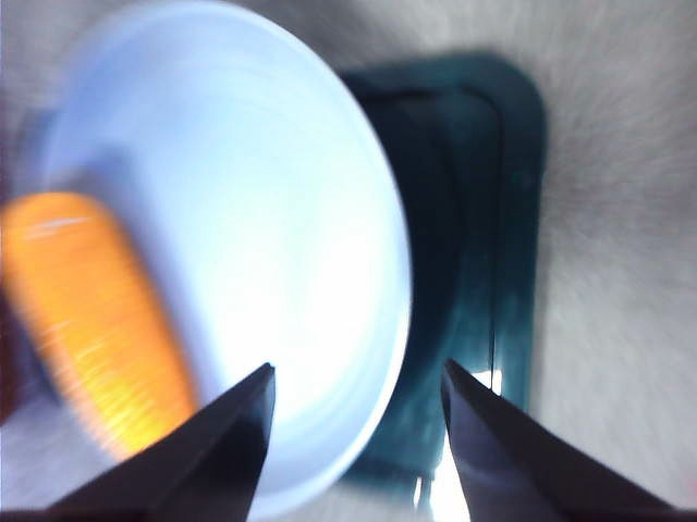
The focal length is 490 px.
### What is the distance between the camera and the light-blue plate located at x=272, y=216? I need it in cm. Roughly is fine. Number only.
20

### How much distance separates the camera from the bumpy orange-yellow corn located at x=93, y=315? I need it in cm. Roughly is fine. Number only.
20

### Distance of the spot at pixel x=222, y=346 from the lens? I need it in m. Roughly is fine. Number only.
0.22

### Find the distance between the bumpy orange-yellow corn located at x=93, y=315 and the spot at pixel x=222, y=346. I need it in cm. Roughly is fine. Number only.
5

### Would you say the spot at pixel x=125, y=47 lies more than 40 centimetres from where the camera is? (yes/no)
no

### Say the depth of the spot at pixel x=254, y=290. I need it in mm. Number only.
207

